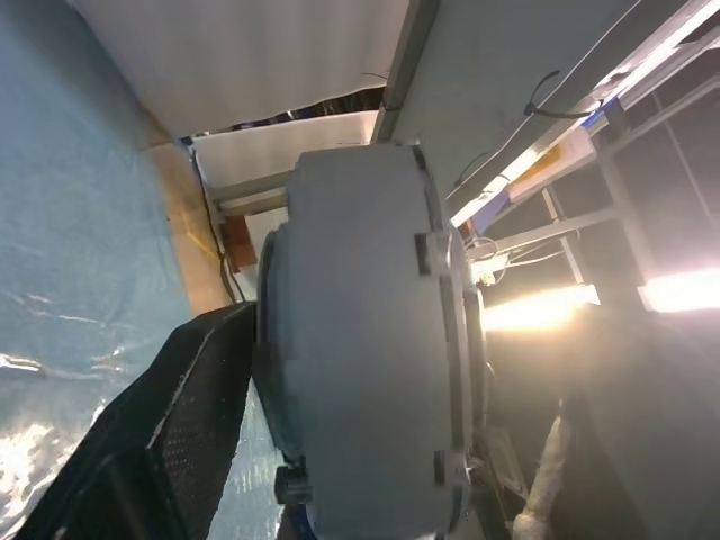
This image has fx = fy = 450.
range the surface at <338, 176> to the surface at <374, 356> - 3.8 cm
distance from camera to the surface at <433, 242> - 7.9 cm
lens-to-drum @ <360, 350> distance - 7.4 cm
